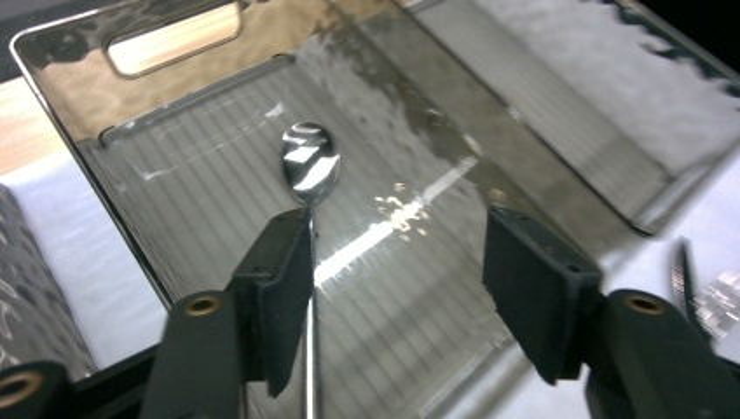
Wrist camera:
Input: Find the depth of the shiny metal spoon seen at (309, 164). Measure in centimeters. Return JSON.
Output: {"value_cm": 23.1}
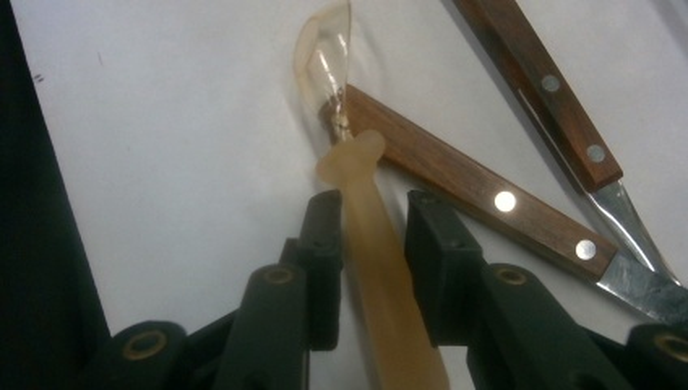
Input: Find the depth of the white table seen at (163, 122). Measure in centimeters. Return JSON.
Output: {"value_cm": 11.6}
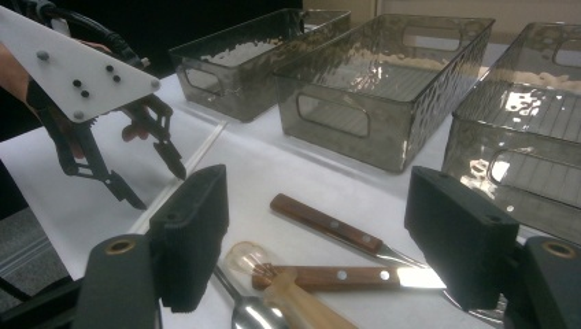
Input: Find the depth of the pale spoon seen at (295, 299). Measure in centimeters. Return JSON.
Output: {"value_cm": 18.2}
